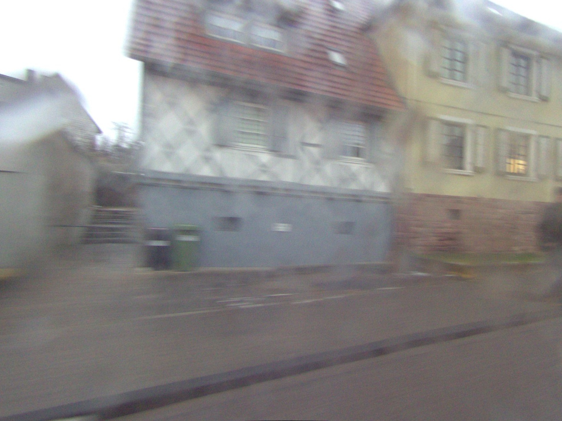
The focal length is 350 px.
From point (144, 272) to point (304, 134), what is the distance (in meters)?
5.22

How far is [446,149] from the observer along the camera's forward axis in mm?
11401

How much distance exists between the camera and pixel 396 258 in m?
10.3

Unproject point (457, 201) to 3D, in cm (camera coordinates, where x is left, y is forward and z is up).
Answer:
(-581, 1120, 27)

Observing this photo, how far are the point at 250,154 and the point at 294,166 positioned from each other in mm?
1263

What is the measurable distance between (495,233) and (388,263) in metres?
4.82

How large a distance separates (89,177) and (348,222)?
11.4 meters

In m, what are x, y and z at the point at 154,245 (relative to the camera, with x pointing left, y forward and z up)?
(2.84, 7.86, -0.76)

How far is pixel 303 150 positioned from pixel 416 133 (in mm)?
3884

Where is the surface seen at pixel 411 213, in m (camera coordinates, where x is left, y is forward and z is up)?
(-4.05, 10.62, -0.09)

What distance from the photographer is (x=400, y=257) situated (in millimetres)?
10088

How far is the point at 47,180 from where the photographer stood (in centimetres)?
875

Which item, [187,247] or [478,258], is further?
[478,258]

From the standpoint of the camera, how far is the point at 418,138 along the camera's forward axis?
10.7m

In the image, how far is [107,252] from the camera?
31.8 feet

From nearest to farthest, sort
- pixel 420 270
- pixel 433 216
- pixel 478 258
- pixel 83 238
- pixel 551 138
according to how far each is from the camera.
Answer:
pixel 420 270 < pixel 478 258 < pixel 433 216 < pixel 83 238 < pixel 551 138

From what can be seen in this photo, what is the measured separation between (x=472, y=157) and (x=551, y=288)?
656 centimetres

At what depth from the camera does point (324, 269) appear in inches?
373

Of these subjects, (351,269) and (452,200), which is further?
(452,200)

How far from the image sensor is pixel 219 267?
8.67 metres

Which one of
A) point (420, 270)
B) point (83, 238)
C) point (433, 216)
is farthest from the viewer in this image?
point (83, 238)

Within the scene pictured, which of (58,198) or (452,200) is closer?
(58,198)

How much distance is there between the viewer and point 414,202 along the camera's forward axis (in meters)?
10.7
